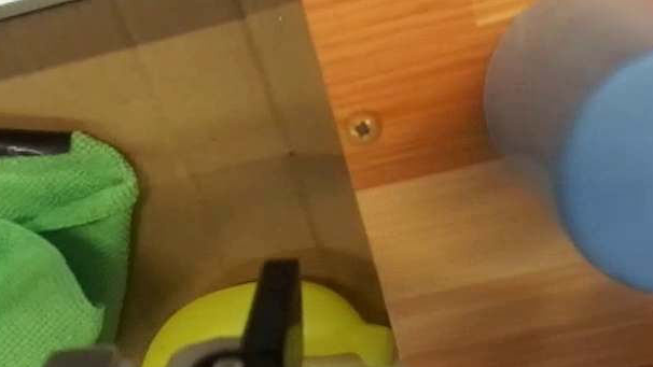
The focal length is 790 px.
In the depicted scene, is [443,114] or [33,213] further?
[33,213]

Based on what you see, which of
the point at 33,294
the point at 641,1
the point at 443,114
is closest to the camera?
the point at 641,1

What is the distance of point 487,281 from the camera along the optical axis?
0.625 feet

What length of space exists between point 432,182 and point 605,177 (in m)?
0.076

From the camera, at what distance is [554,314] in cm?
19.1

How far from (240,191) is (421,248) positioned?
0.128 m

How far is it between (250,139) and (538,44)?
16.2cm

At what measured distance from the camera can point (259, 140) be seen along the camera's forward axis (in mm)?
292

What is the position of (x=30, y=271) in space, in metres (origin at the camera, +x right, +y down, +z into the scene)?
(-0.105, 0.032, 0.291)

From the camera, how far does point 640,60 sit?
105 millimetres

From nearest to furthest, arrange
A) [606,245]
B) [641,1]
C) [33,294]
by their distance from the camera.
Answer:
[606,245], [641,1], [33,294]

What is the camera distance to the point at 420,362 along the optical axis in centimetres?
19.9

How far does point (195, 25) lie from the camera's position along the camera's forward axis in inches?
10.71

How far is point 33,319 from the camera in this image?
283 mm

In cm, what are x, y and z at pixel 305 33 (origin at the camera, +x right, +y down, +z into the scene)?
(-0.7, -5.0, 26.6)

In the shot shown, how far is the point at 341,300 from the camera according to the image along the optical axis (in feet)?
0.987

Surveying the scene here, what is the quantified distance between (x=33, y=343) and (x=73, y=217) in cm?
4.8

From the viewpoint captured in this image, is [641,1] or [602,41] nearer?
[602,41]

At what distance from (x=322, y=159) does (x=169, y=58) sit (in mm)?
64

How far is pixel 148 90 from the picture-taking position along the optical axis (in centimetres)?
29.0

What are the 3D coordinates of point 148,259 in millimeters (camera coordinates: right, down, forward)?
(-70, 31, 320)

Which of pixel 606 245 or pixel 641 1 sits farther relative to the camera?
pixel 641 1

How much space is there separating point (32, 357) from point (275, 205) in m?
0.100
